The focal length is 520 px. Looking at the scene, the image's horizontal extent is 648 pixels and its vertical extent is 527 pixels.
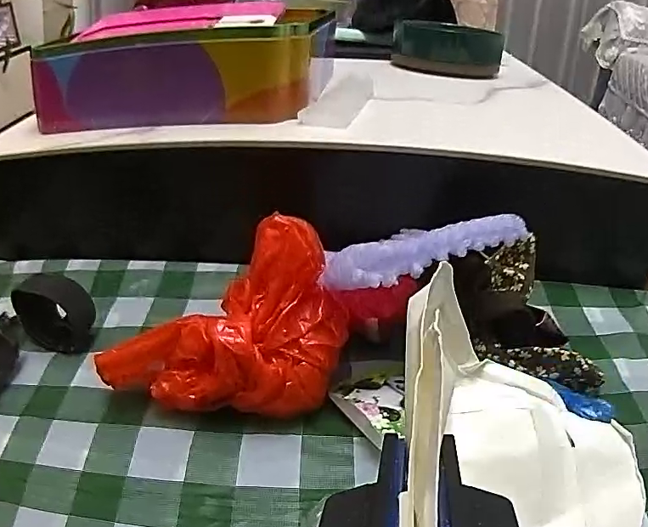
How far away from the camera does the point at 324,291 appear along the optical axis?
0.888 ft

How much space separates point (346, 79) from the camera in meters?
0.482

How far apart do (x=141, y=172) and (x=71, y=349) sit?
13.3 centimetres

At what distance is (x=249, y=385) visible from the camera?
24.8cm

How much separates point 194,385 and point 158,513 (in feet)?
0.217

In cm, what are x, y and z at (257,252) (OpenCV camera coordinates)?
(-3.3, -0.6, 26.1)

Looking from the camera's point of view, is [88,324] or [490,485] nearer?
[490,485]

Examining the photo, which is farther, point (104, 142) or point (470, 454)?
point (104, 142)

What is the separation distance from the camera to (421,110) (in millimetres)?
428

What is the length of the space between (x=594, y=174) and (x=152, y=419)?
326 mm

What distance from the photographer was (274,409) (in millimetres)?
254

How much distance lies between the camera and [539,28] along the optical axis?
1.890 metres

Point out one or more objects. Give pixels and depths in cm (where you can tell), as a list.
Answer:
- red plastic bag (251, 335): 25.1 cm
- cream paper bag (532, 471): 15.9 cm
- black ring (53, 309)
- white-topped table (464, 122): 39.8 cm
- green checked cloth (39, 488): 22.1 cm

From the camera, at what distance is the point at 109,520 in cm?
20.9

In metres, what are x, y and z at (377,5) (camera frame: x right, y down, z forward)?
(0.064, -0.382, 0.705)

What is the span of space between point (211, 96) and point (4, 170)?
18.5 cm

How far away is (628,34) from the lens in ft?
4.475

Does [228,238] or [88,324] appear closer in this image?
[88,324]
